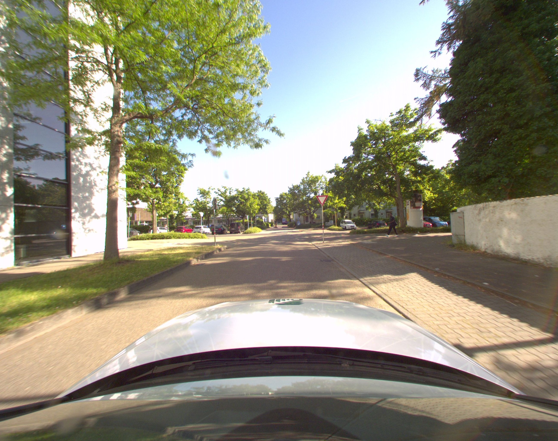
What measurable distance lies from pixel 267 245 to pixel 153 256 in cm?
648

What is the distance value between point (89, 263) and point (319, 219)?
153 feet

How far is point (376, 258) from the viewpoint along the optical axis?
778 centimetres

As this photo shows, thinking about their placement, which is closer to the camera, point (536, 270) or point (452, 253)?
point (536, 270)

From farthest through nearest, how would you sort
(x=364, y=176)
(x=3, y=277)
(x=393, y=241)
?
(x=364, y=176)
(x=393, y=241)
(x=3, y=277)

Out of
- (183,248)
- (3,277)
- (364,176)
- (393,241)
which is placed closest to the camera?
(3,277)

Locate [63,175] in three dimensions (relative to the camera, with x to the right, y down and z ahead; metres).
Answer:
(-10.71, -2.11, 10.19)

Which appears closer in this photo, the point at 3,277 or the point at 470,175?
the point at 3,277

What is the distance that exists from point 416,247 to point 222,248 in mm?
9906

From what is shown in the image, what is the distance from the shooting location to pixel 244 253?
10.5 meters

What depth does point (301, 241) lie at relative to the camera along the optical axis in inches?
640

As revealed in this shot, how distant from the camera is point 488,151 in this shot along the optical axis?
830 cm

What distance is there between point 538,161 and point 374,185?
10992 millimetres

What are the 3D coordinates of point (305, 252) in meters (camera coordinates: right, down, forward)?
(1.14, 1.62, 10.41)

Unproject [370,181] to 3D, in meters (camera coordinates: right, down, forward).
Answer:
(7.91, -3.39, 18.82)

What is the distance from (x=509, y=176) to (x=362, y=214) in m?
45.5

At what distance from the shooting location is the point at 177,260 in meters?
7.96

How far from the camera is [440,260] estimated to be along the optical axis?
645 centimetres

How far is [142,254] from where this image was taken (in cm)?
1071

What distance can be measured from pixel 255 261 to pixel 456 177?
361 inches

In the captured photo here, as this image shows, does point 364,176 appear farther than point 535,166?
Yes

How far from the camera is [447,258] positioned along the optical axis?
656 centimetres

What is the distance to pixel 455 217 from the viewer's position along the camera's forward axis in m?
8.94
